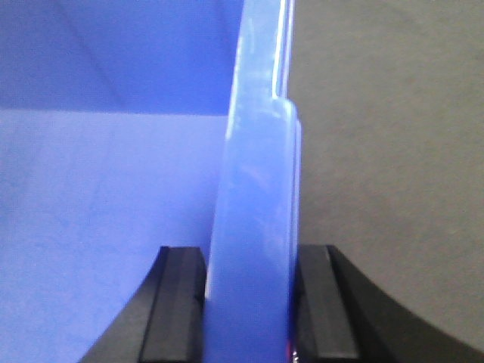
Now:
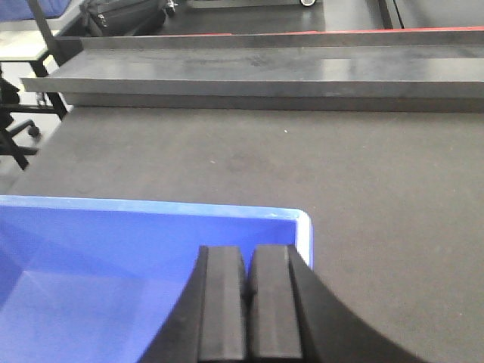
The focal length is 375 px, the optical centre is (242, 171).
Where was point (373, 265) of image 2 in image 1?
[372, 76]
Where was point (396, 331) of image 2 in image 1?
[386, 126]
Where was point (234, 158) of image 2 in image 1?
out of view
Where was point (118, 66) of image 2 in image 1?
out of view
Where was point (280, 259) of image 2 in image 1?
on the gripper
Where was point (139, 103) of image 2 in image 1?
out of view
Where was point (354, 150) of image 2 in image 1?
out of view
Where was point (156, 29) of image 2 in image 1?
out of view
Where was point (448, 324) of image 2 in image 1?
[435, 120]
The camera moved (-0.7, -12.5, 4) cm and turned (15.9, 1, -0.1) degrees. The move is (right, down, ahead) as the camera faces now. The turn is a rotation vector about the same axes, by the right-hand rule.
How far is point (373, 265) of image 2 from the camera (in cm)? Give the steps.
Same point in image 1: (372, 76)
Lens distortion: small
Corrected for the turn = (372, 76) rotated by (-15.9, -1, 0.1) degrees = (361, 182)
Parallax in y = 182 − 265 = -83 px
Pixels from centre = 182 − 171 = 11 px
Depth = (focal length × move down − pixels from centre × move ahead) / parallax = (375 × (-12.5) − 11 × 4) / (-83) = (-4687.5 − 44) / (-83) = -4731.5 / (-83) = 57.0 cm
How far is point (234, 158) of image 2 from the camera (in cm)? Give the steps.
Same point in image 1: out of view, so can't triangulate
Depth by eye ≈ 77.8 cm
